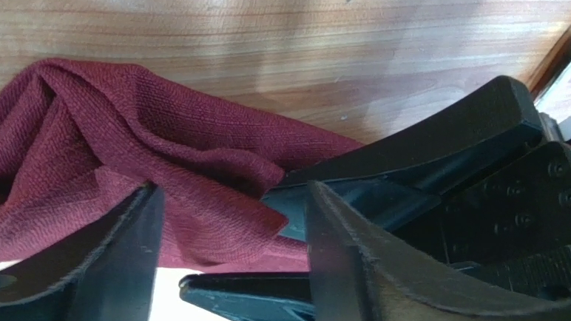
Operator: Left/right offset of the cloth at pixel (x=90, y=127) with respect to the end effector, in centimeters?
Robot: 4.3cm to the left
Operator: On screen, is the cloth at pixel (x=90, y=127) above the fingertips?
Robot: yes
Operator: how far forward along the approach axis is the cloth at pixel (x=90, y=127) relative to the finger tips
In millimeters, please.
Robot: 11mm
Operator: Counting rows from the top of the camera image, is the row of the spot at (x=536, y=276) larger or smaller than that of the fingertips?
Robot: larger
